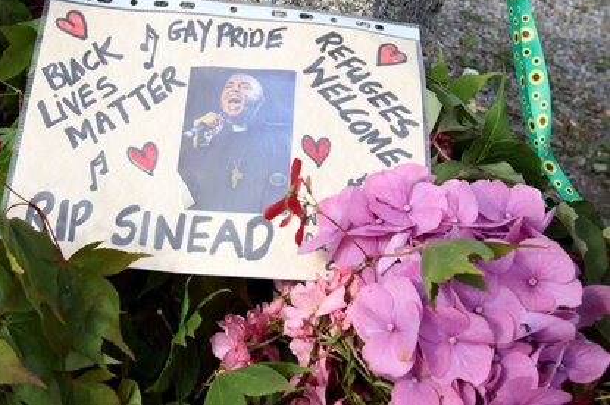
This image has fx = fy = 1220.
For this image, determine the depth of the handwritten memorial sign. ~89.4 cm.
